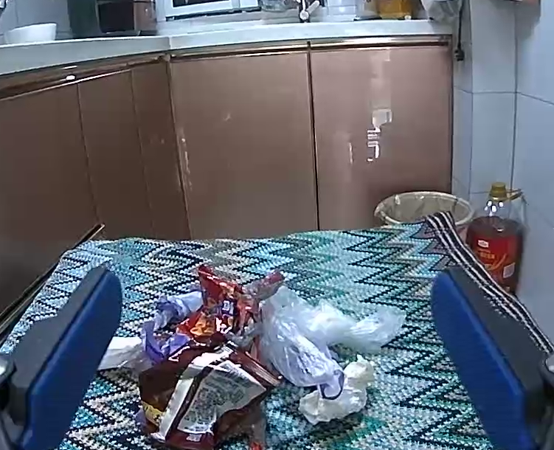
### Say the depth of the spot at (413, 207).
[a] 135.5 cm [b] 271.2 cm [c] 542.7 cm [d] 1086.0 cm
a

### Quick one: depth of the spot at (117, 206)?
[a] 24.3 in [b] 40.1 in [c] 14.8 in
b

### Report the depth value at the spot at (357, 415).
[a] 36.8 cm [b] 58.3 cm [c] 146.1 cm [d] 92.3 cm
a

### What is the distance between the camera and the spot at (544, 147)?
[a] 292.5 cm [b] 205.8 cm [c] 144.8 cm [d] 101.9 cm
d

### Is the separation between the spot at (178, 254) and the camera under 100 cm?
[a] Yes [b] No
a

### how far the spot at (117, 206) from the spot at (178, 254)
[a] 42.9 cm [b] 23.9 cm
a

